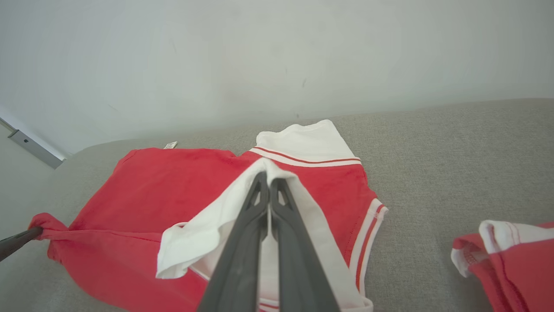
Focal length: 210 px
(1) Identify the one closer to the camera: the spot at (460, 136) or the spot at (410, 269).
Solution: The spot at (410, 269), by the look of it.
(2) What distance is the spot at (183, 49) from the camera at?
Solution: Roughly 436 millimeters.
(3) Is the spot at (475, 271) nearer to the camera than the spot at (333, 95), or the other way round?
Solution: The spot at (475, 271) is in front.
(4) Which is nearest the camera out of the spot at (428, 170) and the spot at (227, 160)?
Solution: Going with the spot at (428, 170).
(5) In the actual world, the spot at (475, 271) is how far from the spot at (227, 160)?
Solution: Just about 277 millimeters.
